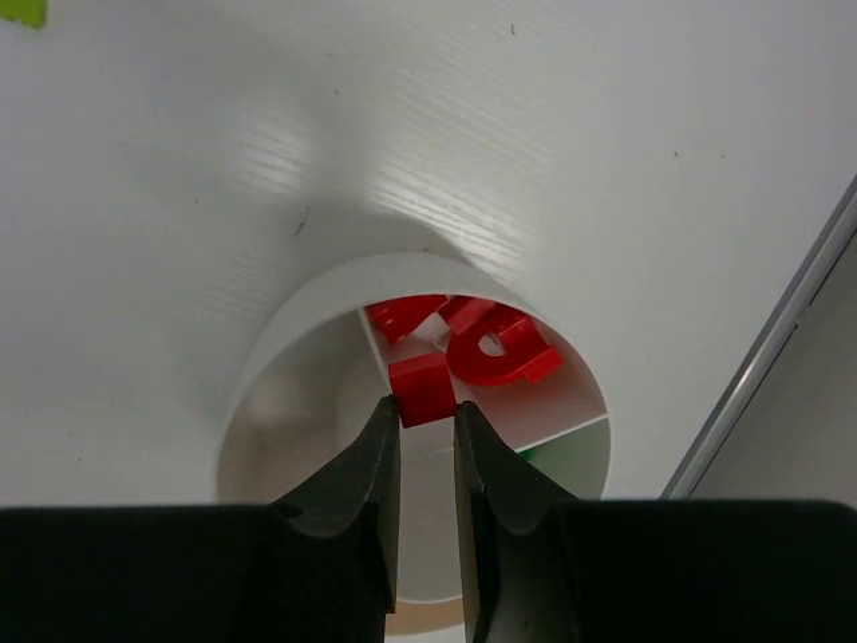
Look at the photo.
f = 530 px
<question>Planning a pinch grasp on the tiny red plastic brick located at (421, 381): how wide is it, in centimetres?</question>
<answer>~1.5 centimeters</answer>
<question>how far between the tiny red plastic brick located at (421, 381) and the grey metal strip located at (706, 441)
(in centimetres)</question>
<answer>~28.0 centimeters</answer>
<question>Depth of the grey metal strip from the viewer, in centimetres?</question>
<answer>~34.3 centimeters</answer>
